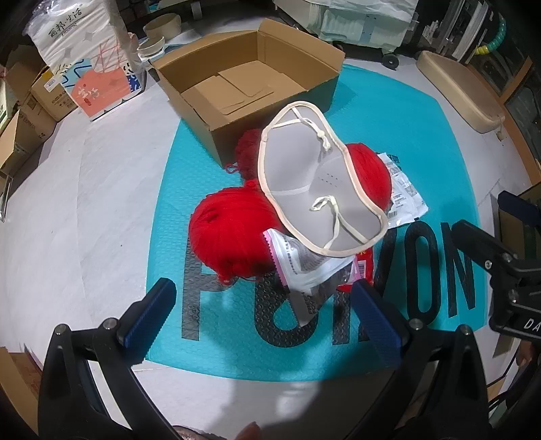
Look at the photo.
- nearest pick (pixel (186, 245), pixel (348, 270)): Pixel (348, 270).
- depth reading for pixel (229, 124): 0.23 meters.
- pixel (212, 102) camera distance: 0.34 meters.
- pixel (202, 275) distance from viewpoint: 0.26 meters.
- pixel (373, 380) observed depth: 0.20 meters.
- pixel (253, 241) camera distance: 0.18 meters.
